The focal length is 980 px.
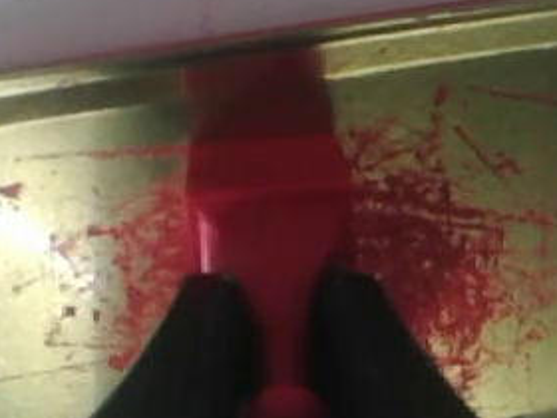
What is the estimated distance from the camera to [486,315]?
0.152 meters

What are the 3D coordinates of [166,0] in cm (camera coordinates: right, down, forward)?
(-1.5, -2.8, 12.9)

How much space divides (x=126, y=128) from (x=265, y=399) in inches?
1.87

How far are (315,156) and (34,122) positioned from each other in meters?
0.039

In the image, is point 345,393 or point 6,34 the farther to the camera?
point 6,34

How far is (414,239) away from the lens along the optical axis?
0.147 meters

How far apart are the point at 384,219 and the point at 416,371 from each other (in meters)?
0.052

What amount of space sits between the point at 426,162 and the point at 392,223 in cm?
1.1

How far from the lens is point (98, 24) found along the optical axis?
0.129 meters

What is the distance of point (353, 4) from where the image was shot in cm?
13.1

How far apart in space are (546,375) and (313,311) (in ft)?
0.203

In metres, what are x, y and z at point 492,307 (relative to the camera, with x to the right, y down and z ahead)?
(0.032, 0.015, 0.152)

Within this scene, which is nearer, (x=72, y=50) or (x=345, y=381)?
(x=345, y=381)

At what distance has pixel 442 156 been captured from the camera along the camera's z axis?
141 millimetres

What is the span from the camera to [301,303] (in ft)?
0.371

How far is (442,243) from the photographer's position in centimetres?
14.7

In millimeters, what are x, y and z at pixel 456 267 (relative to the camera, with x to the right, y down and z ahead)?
(27, 9, 149)

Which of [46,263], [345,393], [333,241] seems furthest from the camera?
[46,263]

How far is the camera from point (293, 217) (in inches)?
4.54

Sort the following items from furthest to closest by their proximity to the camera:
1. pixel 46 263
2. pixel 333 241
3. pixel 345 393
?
pixel 46 263
pixel 333 241
pixel 345 393

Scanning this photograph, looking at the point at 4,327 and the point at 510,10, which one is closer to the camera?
the point at 510,10

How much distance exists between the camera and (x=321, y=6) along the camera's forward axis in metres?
0.131

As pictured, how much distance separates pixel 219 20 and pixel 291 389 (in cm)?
5.1
